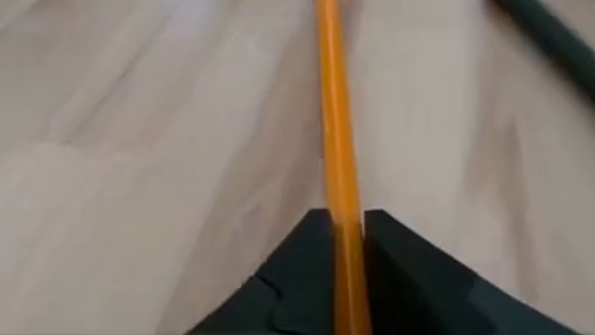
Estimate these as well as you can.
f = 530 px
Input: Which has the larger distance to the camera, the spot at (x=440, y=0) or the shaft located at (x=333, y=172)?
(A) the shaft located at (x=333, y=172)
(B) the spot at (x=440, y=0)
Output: B
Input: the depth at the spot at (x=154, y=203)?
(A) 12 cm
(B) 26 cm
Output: A
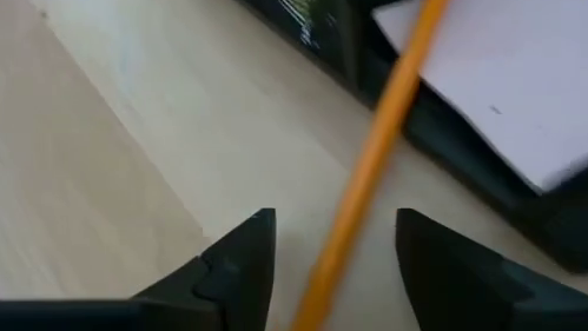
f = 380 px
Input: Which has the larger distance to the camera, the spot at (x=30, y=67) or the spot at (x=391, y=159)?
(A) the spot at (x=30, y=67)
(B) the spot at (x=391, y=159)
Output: A
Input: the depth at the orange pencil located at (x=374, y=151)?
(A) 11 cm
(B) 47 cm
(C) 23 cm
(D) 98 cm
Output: A
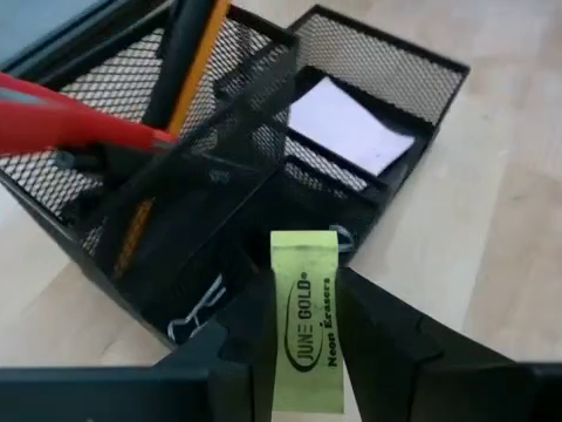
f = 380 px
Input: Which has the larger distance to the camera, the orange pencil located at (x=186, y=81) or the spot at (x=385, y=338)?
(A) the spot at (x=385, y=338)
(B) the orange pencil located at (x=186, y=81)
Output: B
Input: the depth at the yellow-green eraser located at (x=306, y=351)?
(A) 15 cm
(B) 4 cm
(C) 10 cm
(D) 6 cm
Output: C
